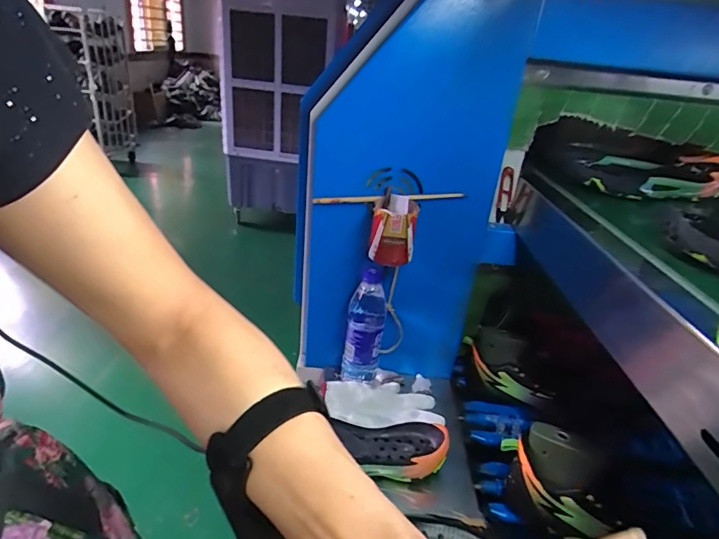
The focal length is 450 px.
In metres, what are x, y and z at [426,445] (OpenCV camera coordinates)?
(0.097, 0.258, 0.656)

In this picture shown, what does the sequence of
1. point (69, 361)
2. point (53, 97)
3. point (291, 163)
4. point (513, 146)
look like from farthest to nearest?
point (291, 163) > point (513, 146) > point (69, 361) > point (53, 97)

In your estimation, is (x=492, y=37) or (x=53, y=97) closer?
(x=53, y=97)

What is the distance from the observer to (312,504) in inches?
9.29

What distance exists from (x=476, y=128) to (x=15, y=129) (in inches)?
26.29

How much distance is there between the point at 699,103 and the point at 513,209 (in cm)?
29.4

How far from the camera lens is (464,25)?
2.068 feet

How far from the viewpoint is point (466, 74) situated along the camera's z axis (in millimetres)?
717

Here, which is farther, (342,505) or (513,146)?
(513,146)

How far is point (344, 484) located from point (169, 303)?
0.152 meters

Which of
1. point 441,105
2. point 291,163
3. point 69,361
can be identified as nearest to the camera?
point 69,361

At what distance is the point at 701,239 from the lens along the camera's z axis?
17.06 inches

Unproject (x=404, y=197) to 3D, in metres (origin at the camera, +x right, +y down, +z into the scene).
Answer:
(0.068, -0.107, 0.670)

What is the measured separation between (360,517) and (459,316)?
0.609 m

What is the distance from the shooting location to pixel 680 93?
664 millimetres

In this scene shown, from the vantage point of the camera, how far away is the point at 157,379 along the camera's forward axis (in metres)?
0.309

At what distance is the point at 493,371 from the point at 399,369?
0.563 feet

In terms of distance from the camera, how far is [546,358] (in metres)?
0.771

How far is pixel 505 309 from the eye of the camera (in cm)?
88.2

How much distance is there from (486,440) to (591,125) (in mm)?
532

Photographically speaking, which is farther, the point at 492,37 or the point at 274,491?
the point at 492,37

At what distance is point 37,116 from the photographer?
0.203m

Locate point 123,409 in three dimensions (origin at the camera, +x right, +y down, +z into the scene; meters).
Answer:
(-0.244, 0.145, 0.465)
